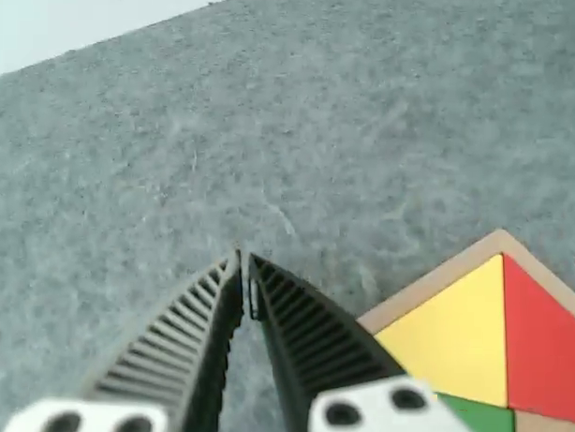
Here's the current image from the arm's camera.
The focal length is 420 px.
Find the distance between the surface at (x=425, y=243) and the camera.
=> about 0.209 m
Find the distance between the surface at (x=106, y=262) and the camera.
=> about 0.208 m
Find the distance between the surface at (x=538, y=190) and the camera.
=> about 0.217 m
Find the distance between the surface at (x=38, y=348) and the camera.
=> about 0.191 m
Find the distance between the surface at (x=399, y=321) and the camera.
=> about 0.182 m
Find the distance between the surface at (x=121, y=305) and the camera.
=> about 0.198 m
